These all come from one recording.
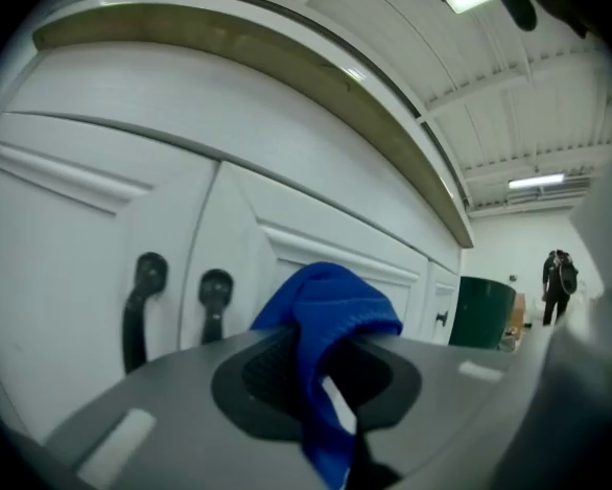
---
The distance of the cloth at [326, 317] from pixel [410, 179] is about 8.4 inches.
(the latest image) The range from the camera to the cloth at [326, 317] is 3.3 inches.
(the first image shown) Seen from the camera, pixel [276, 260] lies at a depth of 3.9 inches.
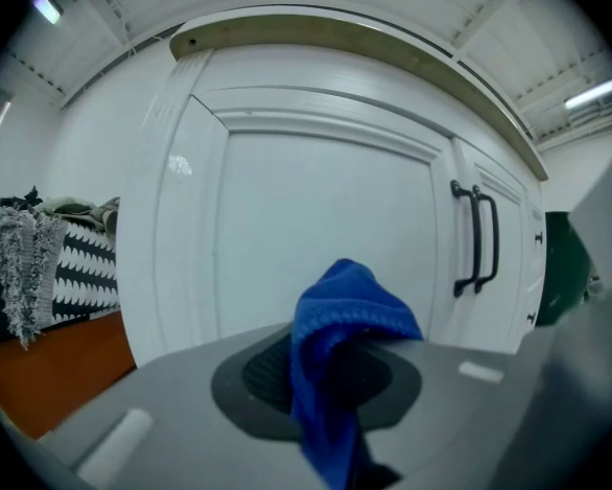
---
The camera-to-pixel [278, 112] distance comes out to 4.1 inches.
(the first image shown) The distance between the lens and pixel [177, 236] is 2.8 inches.
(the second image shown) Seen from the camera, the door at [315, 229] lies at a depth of 4.4 inches.
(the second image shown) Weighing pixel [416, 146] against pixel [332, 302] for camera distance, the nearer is pixel [332, 302].
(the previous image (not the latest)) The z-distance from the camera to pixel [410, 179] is 7.3 inches.
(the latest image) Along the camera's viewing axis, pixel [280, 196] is 4.3 inches out.
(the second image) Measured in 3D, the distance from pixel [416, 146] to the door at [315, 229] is 5.2 inches.
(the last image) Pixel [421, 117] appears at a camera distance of 4.7 inches.
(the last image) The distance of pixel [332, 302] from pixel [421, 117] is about 8.1 inches.
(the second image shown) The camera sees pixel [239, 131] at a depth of 4.1 inches.
